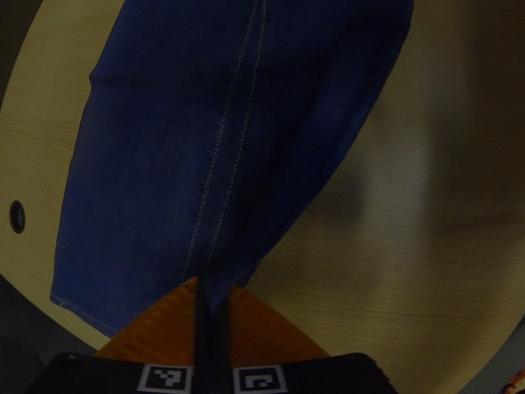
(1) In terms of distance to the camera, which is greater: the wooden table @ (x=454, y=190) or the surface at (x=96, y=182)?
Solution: surface at (x=96, y=182)
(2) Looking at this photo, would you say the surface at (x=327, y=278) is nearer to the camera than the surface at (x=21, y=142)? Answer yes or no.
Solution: Yes
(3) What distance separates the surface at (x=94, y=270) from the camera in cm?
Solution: 25.4
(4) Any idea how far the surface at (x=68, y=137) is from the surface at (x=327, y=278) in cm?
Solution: 31.5
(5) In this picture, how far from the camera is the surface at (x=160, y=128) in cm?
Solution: 23.3
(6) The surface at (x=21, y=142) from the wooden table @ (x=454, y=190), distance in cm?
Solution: 50.6
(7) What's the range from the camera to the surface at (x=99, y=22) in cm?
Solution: 28.1
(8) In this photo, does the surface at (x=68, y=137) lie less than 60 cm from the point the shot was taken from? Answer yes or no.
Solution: Yes
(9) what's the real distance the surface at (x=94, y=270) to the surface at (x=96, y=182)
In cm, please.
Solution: 9.9
